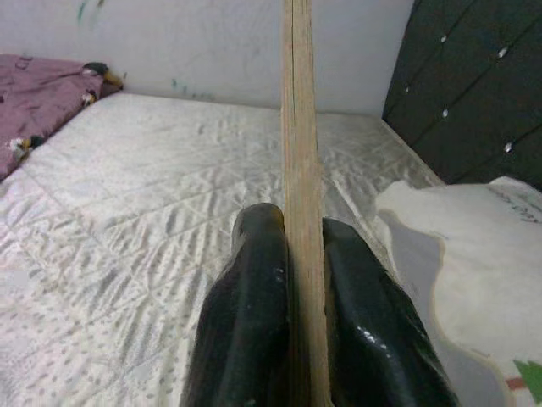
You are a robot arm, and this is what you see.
(1) Is point (85, 117) less than 700 millimetres from the camera?
Solution: Nope
(2) Give me the depth of point (141, 270). Roughly is fine. Use a full sentence.
Solution: The depth of point (141, 270) is 569 millimetres.
(3) how far is it point (42, 103) to point (399, 140)
Roughly is fine. Use a full sentence.
Solution: A string stretched from point (42, 103) to point (399, 140) would measure 1151 millimetres.
(4) What's the range from the camera to point (391, 170)? Roughly is fine. Use a full sentence.
Solution: From the lens, point (391, 170) is about 995 millimetres away.
(5) For this photo, is point (399, 140) or point (107, 208) closer to the camera? Use a full sentence.
Solution: Of point (399, 140) and point (107, 208), the one in front from the camera's view is point (107, 208).
(6) is point (42, 103) further away than 2000 millimetres from cam
Solution: Nope
(7) I'm checking: point (157, 107) further than 600 millimetres from the camera?
Solution: Yep
(8) How far is point (85, 117) from point (157, 107)? Roughly is fine. Use a full sentence.
Solution: As the crow flies, point (85, 117) to point (157, 107) is 243 millimetres.
